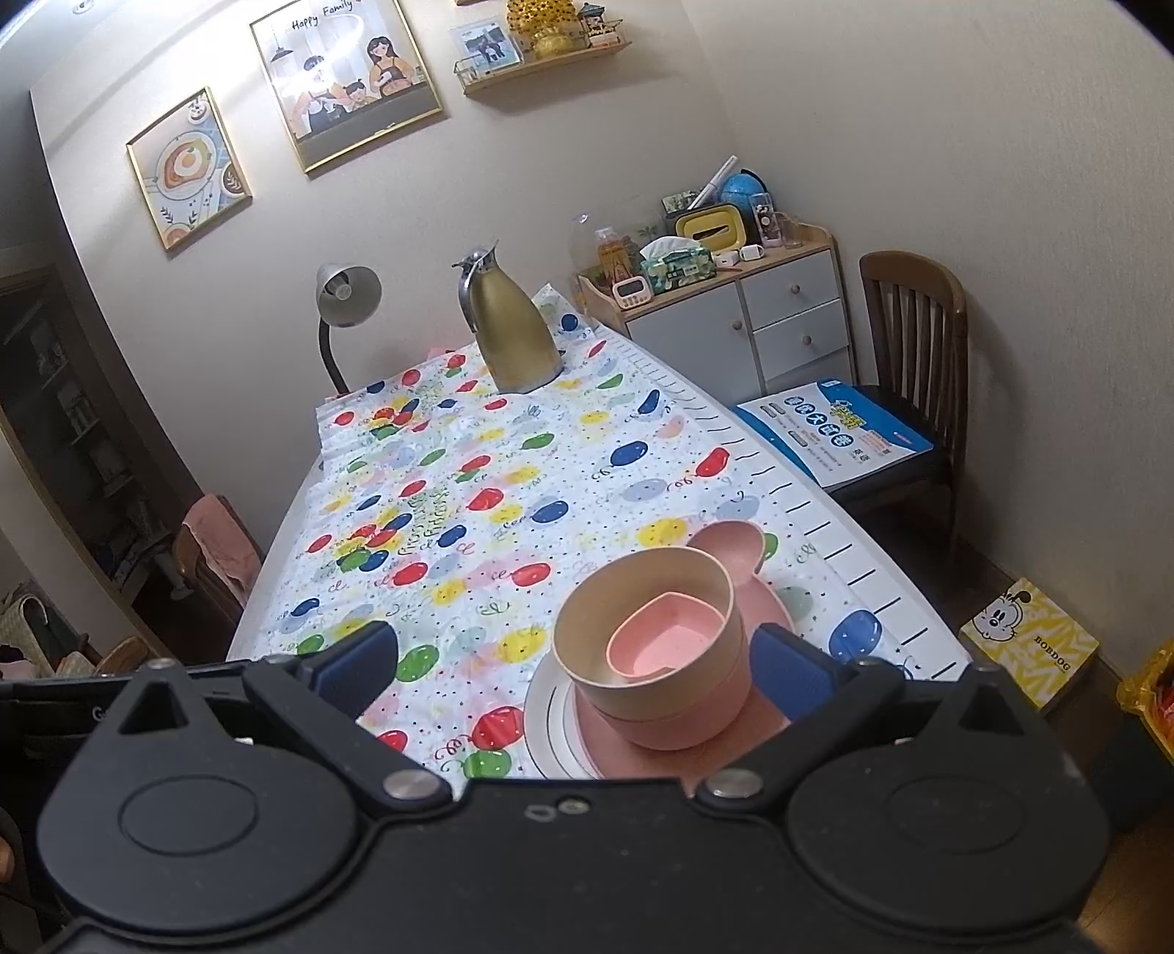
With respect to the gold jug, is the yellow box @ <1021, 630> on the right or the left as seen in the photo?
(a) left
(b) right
(b) right
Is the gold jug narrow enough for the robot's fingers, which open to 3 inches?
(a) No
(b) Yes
(a) No
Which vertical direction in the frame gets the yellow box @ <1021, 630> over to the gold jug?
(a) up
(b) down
(a) up
